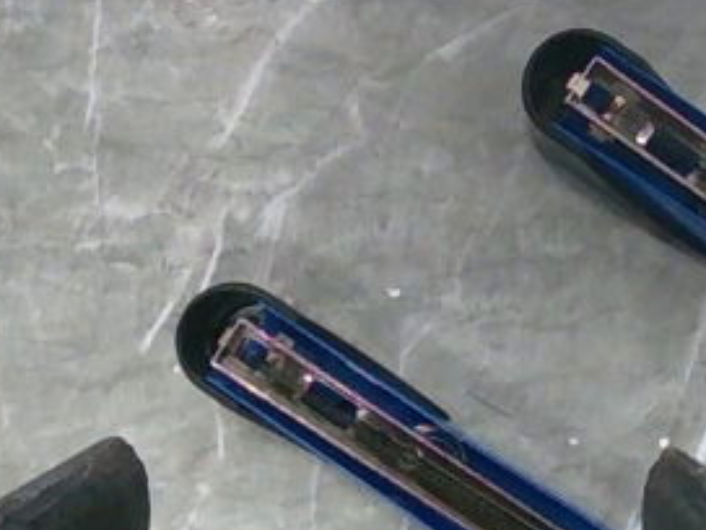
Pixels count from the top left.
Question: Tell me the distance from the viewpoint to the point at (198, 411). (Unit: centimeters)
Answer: 28.9 cm from the camera.

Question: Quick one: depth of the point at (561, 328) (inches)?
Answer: Around 11.1 in.

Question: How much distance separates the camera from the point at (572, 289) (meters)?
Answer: Somewhere near 0.283 m.

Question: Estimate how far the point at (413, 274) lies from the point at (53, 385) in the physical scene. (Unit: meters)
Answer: Roughly 0.097 m.

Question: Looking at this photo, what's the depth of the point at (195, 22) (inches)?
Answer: The camera is 11.6 in from the point at (195, 22).

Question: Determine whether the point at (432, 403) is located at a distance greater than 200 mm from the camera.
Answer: Yes

